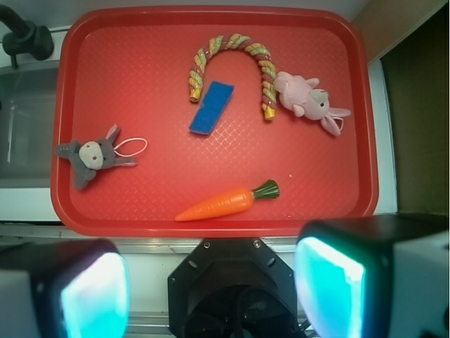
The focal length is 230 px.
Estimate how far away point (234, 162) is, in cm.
29.3
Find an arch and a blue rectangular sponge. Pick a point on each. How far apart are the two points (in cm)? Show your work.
Arch: pixel (237, 41), depth ≈ 29.8 cm
Blue rectangular sponge: pixel (211, 107), depth ≈ 27.8 cm
Gap across the image ≈ 9.9 cm
Depth gap = 29.8 - 27.8 = 2.0 cm
Straight-line distance = √(gap across the image² + depth gap²) = √(9.9² + 2.0²) = 10.1 cm
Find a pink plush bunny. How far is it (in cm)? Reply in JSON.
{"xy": [309, 101], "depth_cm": 27.2}
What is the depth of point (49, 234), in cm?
29.2
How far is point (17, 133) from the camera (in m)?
0.302
